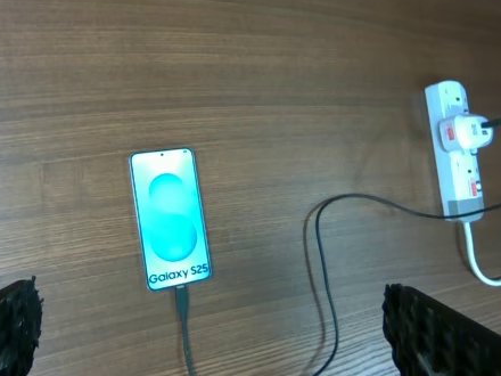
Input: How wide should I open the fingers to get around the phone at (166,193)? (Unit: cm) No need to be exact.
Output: 7
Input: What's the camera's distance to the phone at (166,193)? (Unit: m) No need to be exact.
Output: 0.40
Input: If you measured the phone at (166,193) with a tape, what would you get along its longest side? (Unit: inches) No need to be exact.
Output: 6
